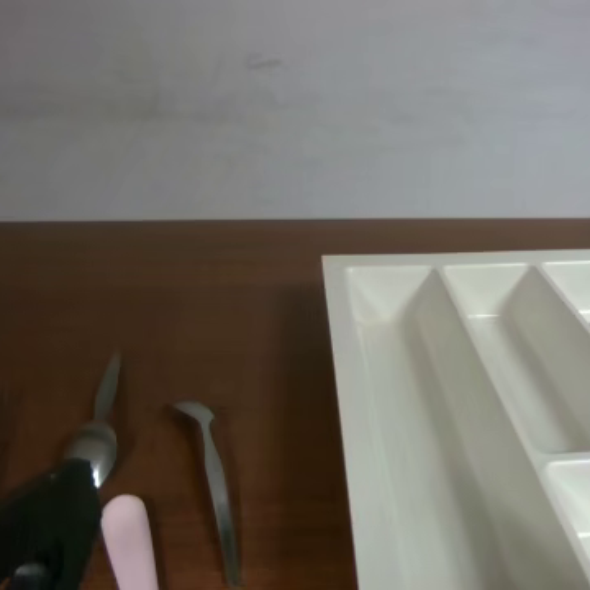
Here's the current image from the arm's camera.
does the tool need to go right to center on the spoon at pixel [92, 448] No.
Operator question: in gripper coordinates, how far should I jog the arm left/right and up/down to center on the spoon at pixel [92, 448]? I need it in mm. The gripper should go 149mm to the left and 139mm down.
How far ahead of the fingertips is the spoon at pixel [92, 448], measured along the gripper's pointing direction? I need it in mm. I'd say 162mm.
